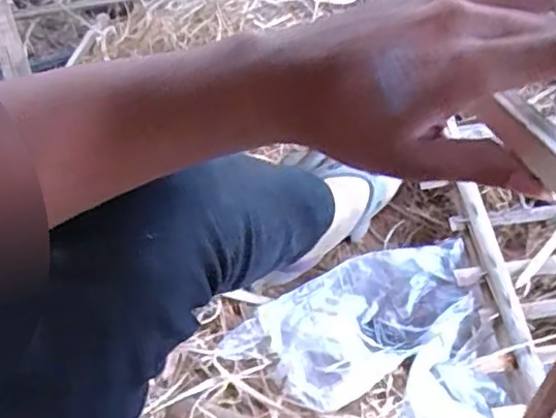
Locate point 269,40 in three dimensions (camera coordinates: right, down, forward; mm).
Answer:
(-4, -78, 289)

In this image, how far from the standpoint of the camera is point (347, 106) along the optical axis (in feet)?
0.89

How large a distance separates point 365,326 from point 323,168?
20.9 cm

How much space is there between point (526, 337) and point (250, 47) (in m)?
0.59

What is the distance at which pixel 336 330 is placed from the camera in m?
0.77

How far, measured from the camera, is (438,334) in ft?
2.48

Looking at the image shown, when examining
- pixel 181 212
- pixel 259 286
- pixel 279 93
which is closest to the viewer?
pixel 279 93

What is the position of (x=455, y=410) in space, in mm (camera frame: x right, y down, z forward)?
(194, 221, 695)

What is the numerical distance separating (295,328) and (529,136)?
1.719ft

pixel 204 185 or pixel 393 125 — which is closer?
pixel 393 125

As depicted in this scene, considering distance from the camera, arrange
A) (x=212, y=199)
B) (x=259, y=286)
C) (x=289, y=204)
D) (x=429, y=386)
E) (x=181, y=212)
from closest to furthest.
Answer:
(x=181, y=212), (x=212, y=199), (x=289, y=204), (x=429, y=386), (x=259, y=286)

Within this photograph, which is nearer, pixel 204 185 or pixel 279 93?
pixel 279 93

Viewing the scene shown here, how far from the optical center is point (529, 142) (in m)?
0.27

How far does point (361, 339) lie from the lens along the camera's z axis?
763 millimetres

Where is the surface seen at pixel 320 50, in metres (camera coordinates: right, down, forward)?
(0.019, -0.071, 0.280)

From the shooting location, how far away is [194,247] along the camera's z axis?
0.36 metres

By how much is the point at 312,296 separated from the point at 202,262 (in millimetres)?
433

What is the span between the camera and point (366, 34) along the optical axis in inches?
10.72

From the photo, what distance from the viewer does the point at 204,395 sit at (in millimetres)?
676

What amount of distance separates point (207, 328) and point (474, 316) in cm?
32.5

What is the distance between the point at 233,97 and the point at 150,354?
17.4 centimetres

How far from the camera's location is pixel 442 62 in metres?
0.25

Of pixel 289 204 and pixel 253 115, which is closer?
pixel 253 115
